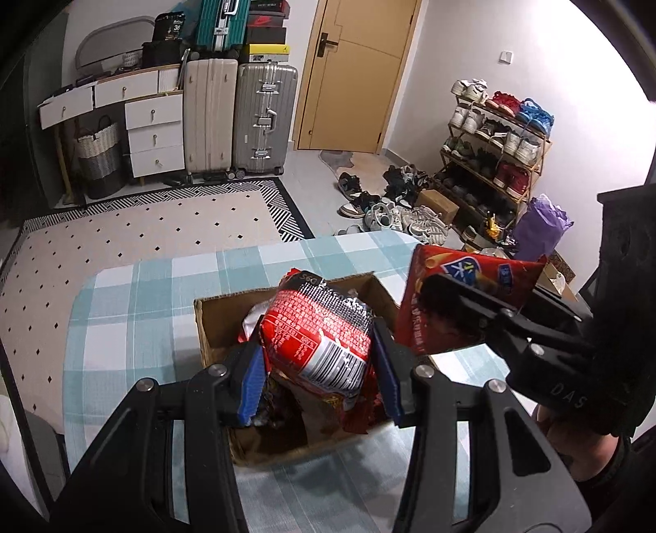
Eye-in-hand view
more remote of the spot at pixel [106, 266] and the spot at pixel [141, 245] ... The spot at pixel [141, 245].
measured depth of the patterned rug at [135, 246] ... 3.9 ft.
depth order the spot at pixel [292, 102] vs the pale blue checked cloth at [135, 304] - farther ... The spot at pixel [292, 102].
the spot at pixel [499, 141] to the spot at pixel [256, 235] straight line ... 6.0 ft.
